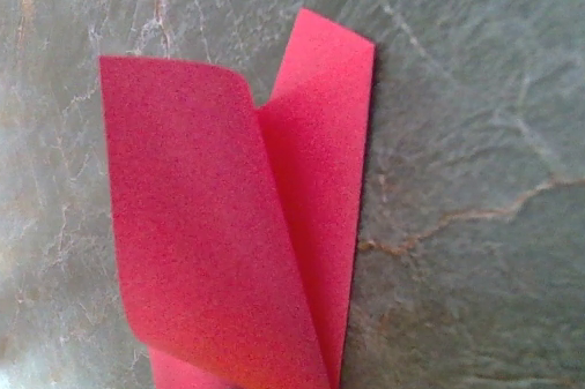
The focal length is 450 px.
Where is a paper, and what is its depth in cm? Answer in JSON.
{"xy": [236, 196], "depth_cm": 6.5}
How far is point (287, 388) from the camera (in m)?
0.07
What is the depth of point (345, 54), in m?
0.06
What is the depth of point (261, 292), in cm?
6.7
